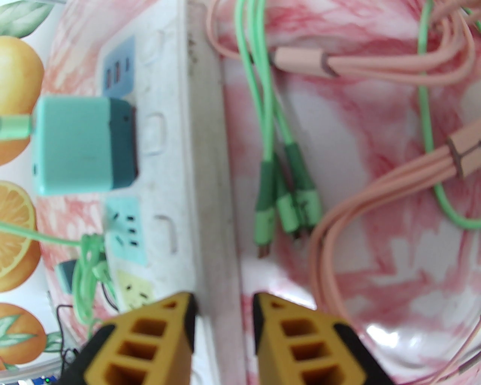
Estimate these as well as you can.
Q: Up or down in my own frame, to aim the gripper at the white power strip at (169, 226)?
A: Up.
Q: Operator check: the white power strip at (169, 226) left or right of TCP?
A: Left.
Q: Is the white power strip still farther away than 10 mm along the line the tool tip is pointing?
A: Yes.
